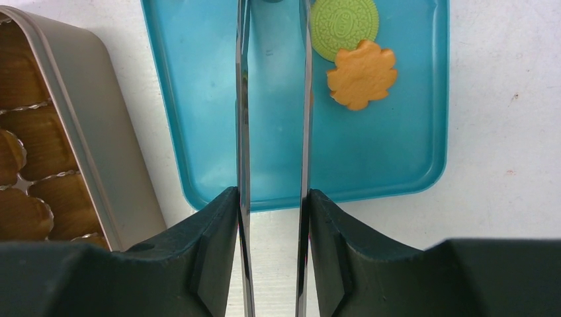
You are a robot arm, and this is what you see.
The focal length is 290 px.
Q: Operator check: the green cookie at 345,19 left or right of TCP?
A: right
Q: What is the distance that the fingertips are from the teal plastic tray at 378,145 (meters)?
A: 0.095 m
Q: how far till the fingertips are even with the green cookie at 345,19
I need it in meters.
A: 0.094 m
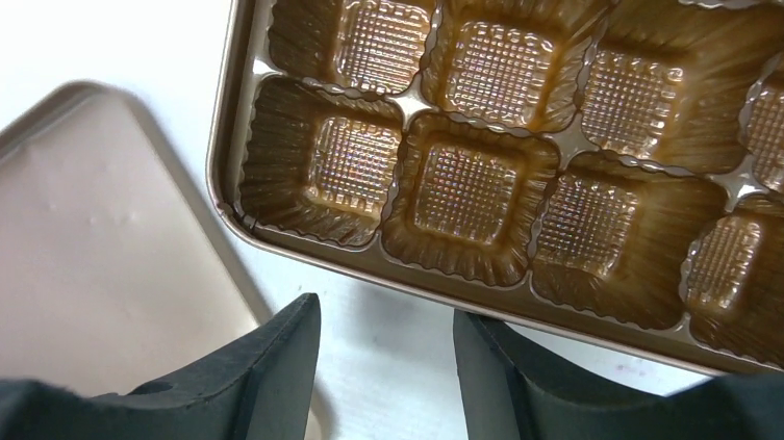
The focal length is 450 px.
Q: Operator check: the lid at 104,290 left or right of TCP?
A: left
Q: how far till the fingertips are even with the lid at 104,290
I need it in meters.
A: 0.030 m
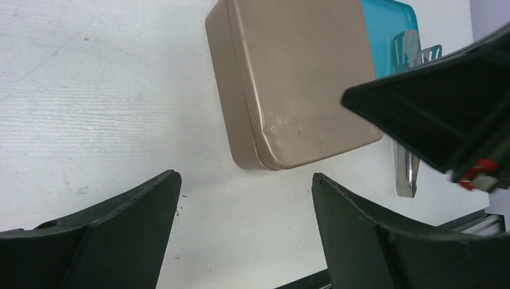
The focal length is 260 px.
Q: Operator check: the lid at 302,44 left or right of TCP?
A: right
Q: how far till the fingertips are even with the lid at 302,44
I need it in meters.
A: 0.165 m
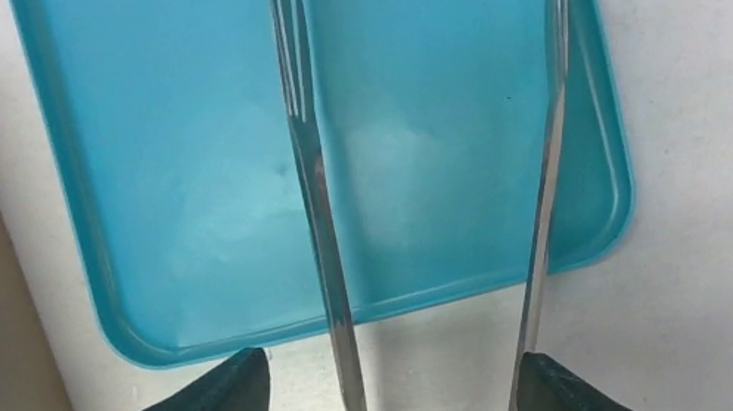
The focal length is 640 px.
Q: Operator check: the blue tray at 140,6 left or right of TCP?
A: left
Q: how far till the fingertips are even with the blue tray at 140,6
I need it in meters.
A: 0.136 m
